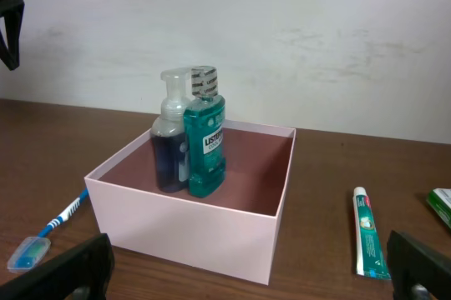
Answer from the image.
**If the teal Listerine mouthwash bottle at pixel (205,109) stays put and the toothpaste tube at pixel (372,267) is nudged so they touch, which way is the toothpaste tube nudged, left or right, as the camera sees it?**
Left

**Explaining to a person looking back at the camera: is the teal Listerine mouthwash bottle at pixel (205,109) on their left or right relative to the toothpaste tube?**
Right

